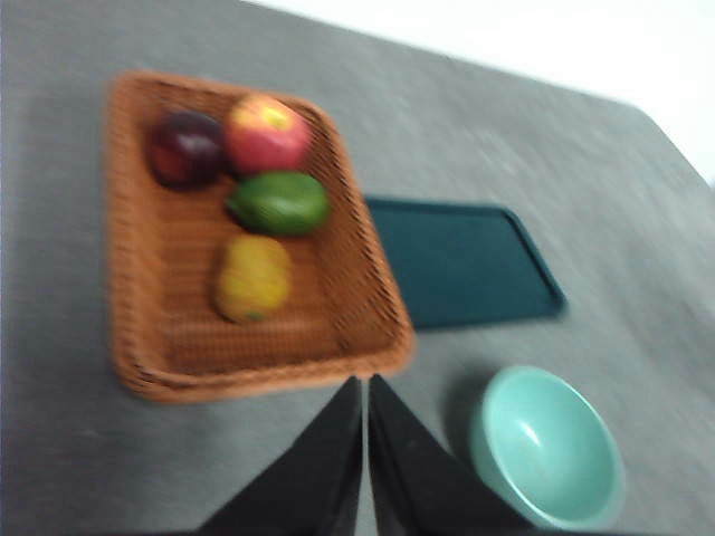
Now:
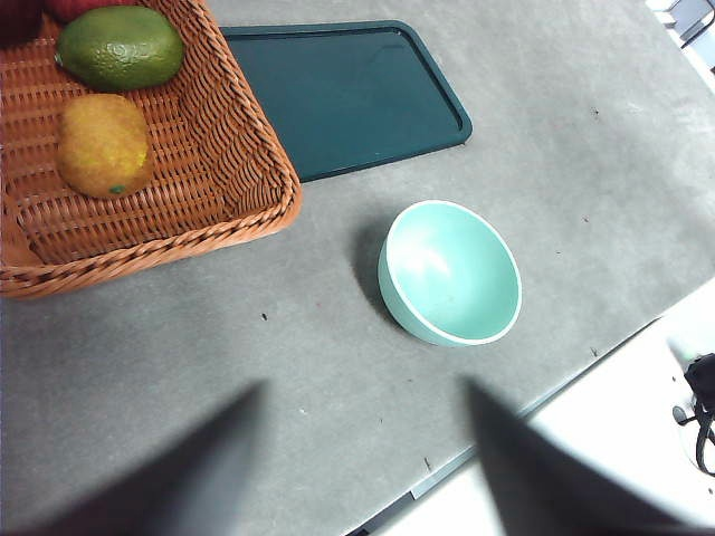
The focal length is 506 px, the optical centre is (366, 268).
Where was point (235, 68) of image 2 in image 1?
[370, 230]
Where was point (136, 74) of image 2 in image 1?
[288, 224]
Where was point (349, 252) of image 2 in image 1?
[440, 405]
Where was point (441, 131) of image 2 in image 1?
[537, 304]
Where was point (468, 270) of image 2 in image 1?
[562, 449]
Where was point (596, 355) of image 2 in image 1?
out of view
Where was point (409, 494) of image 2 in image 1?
out of view
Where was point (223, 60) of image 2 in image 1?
[361, 223]
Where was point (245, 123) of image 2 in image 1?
[372, 276]
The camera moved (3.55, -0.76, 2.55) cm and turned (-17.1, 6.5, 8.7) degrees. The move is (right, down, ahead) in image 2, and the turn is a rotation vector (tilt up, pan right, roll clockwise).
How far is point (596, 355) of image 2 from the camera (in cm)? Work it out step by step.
Same point in image 1: out of view, so can't triangulate
Depth ≈ 48.7 cm
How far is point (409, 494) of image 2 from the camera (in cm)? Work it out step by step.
Same point in image 1: out of view, so can't triangulate
Depth ≈ 35.5 cm
